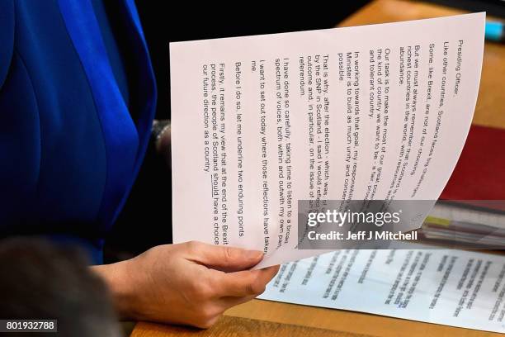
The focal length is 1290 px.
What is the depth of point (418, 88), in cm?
117.2
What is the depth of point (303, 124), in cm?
117.3
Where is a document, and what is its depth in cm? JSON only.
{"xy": [316, 125], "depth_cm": 117.3}
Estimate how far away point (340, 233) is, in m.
1.213
